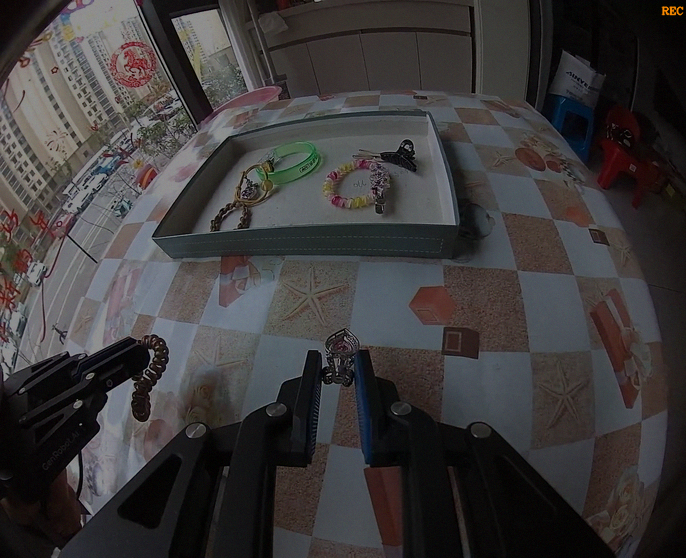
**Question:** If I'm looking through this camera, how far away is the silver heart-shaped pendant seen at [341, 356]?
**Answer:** 5.0 inches

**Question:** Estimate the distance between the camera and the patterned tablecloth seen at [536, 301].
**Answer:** 6.2 inches

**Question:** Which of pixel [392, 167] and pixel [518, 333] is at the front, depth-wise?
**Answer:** pixel [518, 333]

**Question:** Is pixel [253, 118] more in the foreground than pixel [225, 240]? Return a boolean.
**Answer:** false

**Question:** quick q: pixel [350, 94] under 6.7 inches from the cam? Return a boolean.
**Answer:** false

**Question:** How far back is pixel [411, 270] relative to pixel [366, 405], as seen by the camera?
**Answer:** 4.3 inches

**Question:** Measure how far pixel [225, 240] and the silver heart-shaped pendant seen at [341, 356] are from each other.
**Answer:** 5.9 inches

